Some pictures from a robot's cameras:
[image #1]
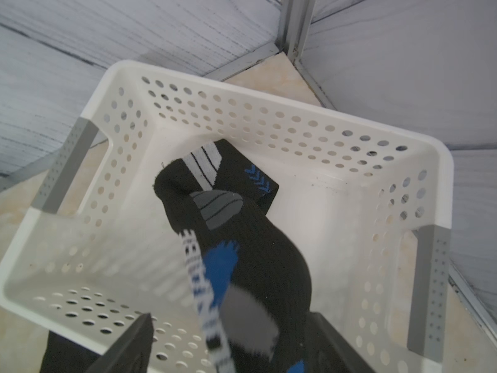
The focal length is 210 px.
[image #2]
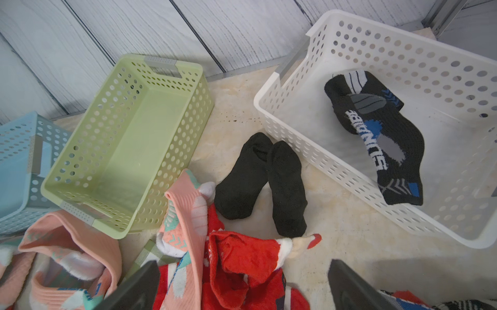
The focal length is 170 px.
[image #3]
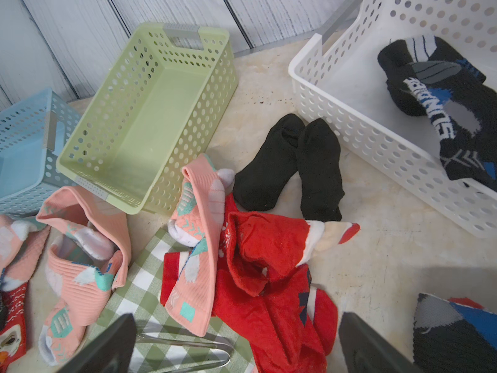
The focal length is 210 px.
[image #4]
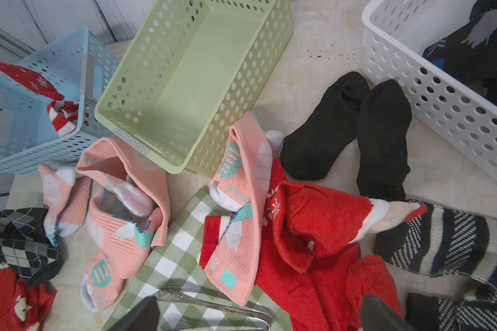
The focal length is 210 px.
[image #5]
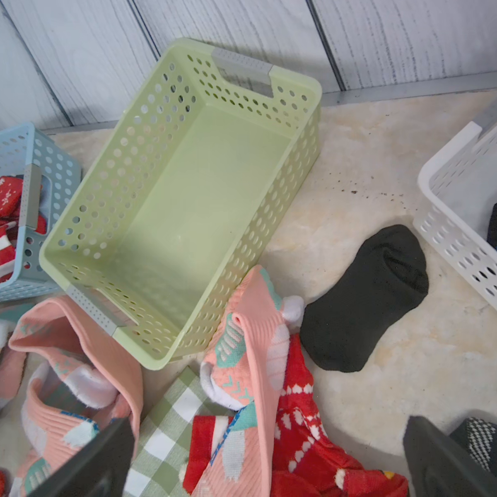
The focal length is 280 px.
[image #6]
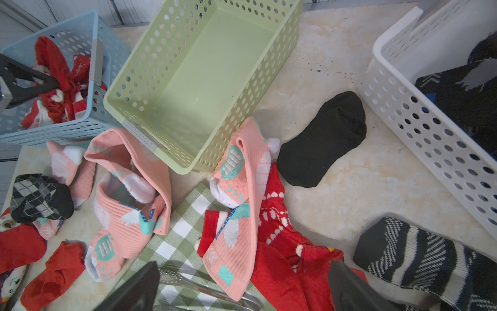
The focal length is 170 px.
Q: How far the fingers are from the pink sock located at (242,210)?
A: 6.5 in
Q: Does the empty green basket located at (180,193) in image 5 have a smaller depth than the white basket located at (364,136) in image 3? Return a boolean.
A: false
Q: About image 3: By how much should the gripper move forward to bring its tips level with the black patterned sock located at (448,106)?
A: 5.8 in
